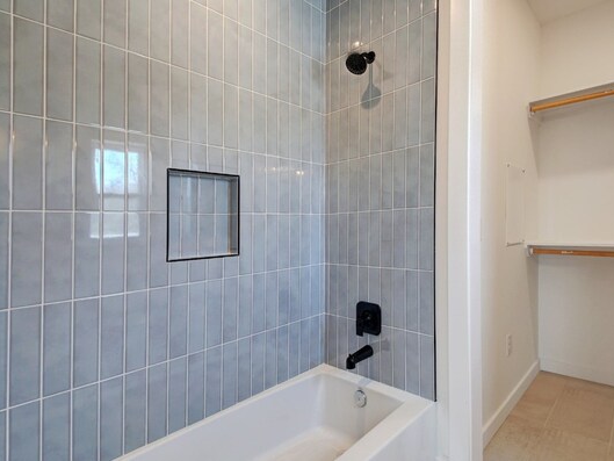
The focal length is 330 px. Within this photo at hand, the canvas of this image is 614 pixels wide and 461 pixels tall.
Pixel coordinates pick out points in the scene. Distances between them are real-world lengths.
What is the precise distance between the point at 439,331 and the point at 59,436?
4.57 ft

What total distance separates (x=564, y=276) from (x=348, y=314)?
6.50 feet

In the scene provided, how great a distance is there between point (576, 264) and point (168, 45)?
119 inches

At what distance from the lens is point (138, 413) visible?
48.4 inches

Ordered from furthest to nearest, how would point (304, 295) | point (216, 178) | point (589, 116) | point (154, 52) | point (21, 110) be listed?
point (589, 116) > point (304, 295) > point (216, 178) > point (154, 52) > point (21, 110)

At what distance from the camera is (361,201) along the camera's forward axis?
1682 millimetres

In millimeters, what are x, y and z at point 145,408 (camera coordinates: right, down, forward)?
(-580, 645, 1247)

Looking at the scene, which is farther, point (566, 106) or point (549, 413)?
point (566, 106)

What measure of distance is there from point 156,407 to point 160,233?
0.64 meters

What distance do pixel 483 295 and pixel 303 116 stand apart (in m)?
1.37

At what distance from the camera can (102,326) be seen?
1152 mm

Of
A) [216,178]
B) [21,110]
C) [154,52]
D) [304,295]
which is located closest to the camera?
[21,110]

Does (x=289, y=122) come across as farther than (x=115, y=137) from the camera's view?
Yes

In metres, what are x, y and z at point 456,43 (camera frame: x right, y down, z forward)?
(0.63, -0.79, 1.34)

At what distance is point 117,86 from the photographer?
1.17 m

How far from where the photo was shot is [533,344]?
2.48 meters

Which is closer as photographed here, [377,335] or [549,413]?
[377,335]

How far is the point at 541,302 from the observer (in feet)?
8.52

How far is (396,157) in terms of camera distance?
60.8 inches

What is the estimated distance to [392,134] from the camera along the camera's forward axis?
156 cm

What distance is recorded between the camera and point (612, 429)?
1770 mm

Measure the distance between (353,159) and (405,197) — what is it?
38cm

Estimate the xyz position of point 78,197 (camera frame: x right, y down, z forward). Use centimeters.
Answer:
(-72, -10, 111)
